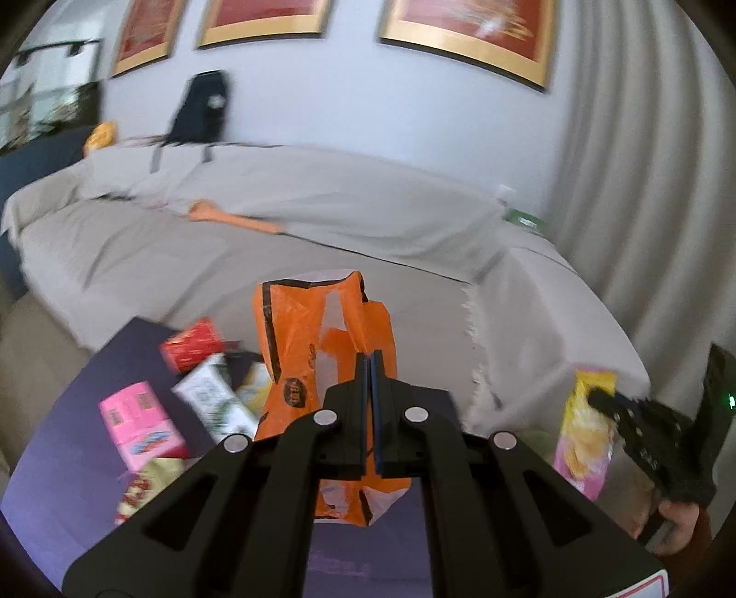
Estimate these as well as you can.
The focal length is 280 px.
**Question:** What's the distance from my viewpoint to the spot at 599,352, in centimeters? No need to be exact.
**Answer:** 34

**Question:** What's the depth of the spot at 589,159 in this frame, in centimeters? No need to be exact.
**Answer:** 63

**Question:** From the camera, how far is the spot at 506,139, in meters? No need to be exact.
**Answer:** 0.90

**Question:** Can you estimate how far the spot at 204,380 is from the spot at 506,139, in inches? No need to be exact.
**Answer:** 48

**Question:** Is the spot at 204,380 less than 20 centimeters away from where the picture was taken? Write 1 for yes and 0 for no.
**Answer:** 0

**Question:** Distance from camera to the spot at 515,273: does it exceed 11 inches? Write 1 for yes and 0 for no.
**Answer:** 1

